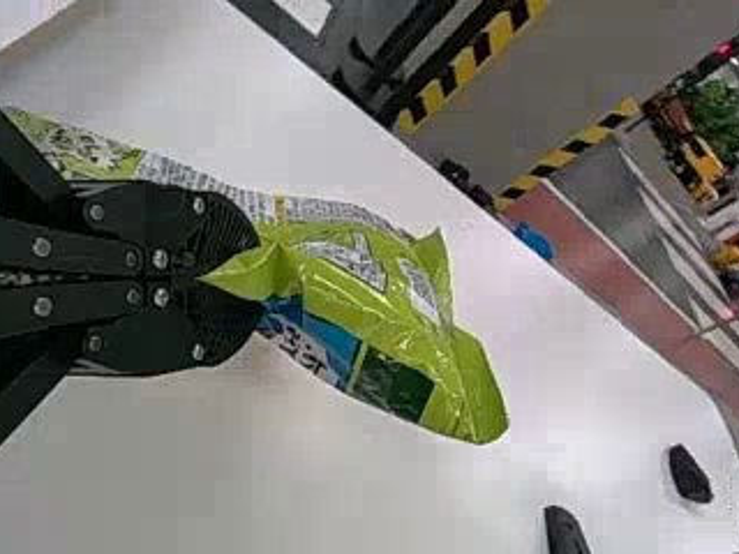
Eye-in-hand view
Query: What's the distance to the point at (172, 465) from the camera position? [inches] Leave out the unit.
Result: 9.7
Query: how far behind the point at (264, 137), depth-wise, is the point at (643, 86)? [inches] Leave out the unit.
Result: 61.7
Query: Length of the straight line joining the point at (218, 58) and the point at (585, 335)? [inches] Leave out the unit.
Result: 21.2
Query: Tell me how far into the scene the point at (585, 335) sits, measured from the camera. [inches] Leave out the unit.
Result: 25.6
Query: Pick the nearer of the point at (192, 153) and the point at (218, 58).
Result: point at (192, 153)
Query: Kindly provide the distance between the point at (192, 153) and the point at (643, 86). [inches] Leave out the unit.
Result: 85.4
Query: Distance of the point at (296, 425) from the lens? [inches] Leave out the unit.
Result: 11.7
